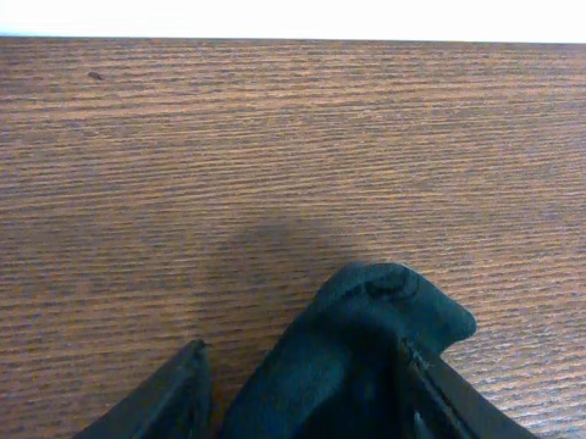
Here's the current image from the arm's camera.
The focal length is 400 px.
Find the distance between the point at [575, 196] and the camera.
Answer:
Depth: 13.1 centimetres.
Please verify whether the lens is less than 18 centimetres from the point at [233, 204].
Answer:
yes
From where this photo was taken, how far away is the point at [358, 273]?
Answer:
It's 10.4 centimetres away.
distance camera the point at [112, 171]
Answer:
Somewhere near 11.2 centimetres.
